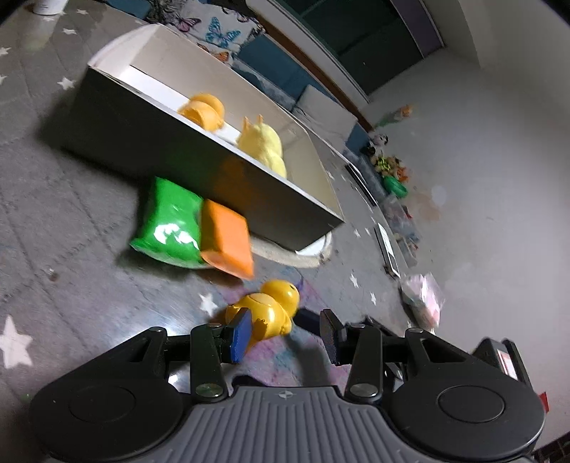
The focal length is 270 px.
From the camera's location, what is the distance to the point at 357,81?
103.87 inches

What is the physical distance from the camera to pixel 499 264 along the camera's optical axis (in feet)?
5.495

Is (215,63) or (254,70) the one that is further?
(254,70)

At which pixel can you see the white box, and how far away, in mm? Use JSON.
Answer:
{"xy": [199, 156], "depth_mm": 177}

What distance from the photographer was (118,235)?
0.155 meters

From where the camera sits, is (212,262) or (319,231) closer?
(212,262)

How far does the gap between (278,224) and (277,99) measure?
1942 millimetres

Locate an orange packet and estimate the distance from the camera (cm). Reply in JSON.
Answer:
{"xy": [226, 238], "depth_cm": 20.0}

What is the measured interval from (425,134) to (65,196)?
292.2 centimetres

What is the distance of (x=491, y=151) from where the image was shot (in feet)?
5.942

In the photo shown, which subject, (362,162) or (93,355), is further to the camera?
(362,162)

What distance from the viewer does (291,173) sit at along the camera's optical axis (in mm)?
380

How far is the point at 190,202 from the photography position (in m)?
0.190

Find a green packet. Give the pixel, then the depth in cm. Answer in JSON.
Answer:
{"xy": [167, 222], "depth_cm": 16.5}

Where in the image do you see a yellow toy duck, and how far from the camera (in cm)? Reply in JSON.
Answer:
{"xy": [270, 312], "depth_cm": 16.7}

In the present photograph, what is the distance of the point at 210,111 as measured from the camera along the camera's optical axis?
214 mm

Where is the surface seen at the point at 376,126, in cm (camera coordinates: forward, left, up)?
(270.1, -102.1, 142.9)

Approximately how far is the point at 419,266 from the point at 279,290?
230.8cm

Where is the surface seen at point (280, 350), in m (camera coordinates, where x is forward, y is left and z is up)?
(0.217, 0.007, -0.086)

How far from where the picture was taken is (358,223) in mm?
588

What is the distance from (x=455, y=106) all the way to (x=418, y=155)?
2.535 feet
